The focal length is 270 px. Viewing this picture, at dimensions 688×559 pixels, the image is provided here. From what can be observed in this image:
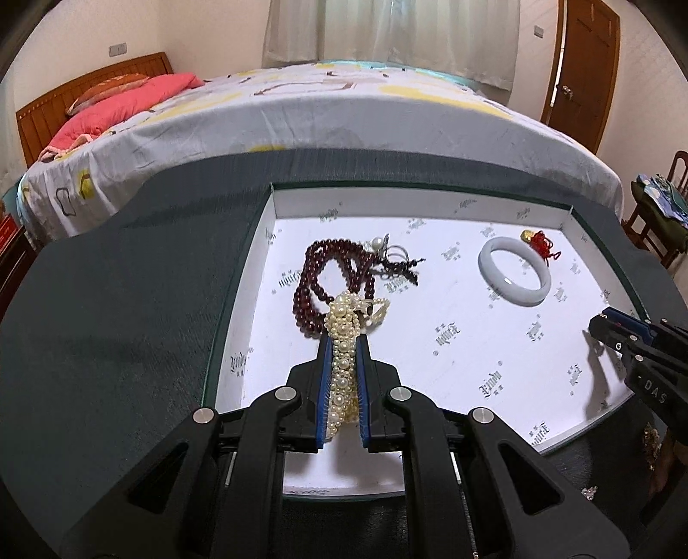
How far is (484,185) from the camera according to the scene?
1.049 ft

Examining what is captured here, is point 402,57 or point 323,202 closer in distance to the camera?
point 323,202

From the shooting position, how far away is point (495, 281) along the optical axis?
0.175 meters

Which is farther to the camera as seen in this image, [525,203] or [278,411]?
[525,203]

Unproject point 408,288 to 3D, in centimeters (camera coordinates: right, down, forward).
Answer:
(4.3, 0.7, 17.6)

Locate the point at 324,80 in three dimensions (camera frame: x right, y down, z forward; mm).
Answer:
(-57, -561, 599)

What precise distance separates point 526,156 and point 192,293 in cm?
53.9

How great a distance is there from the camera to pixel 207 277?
0.593 feet

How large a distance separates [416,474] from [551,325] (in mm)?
178

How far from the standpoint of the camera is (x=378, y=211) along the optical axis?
22.5 centimetres

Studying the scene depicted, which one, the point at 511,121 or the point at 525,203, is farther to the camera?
the point at 511,121

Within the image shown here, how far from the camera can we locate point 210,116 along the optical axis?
14.61 inches

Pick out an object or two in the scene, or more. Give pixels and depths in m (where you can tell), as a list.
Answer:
- dark green cloth [108,301]
- dark red bead bracelet [327,275]
- white tray [430,213]: 0.227 m
- pearl bracelet [342,344]
- bed [301,108]: 0.366 m

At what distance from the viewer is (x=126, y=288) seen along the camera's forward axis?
0.170 m

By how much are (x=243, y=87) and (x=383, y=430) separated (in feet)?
2.868

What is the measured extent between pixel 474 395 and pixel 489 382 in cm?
1.4

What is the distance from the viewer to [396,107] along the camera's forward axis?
35.5 cm

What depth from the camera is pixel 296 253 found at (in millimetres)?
196
